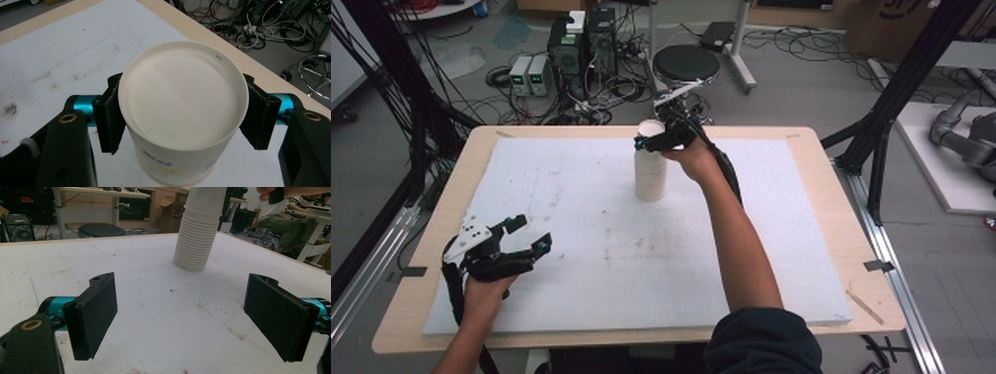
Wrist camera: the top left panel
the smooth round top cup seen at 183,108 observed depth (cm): 8
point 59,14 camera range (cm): 43
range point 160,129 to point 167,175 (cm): 3
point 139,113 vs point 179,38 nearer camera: point 139,113
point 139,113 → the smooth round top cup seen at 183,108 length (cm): 2
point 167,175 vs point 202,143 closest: point 202,143
